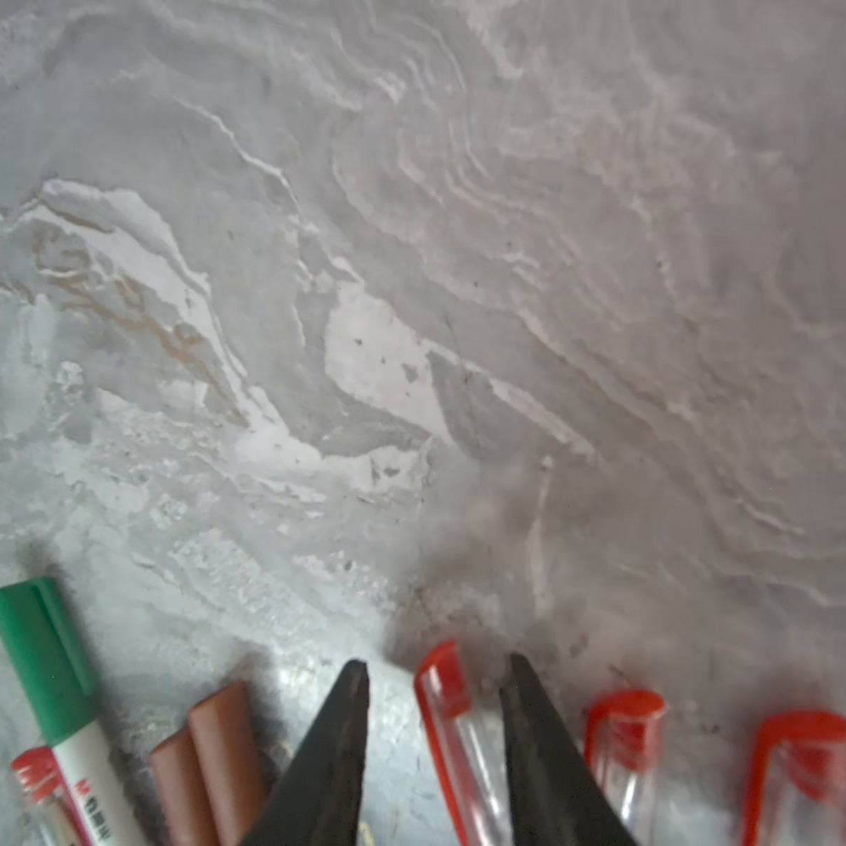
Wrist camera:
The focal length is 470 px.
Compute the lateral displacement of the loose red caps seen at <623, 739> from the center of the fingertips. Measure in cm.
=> 4 centimeters right
